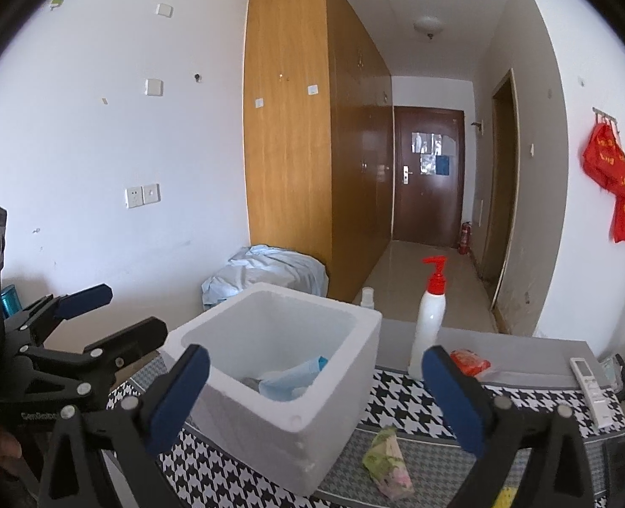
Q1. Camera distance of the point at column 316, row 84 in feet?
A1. 4.0 feet

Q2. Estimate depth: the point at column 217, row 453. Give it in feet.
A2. 0.8 feet

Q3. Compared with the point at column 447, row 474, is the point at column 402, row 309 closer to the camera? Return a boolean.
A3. false

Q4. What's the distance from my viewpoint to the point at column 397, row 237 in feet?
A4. 12.4 feet

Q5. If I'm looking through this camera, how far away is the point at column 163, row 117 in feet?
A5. 3.2 feet

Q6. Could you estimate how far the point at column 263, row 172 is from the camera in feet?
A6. 5.0 feet

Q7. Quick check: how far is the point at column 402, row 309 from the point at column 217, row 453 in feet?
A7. 6.3 feet

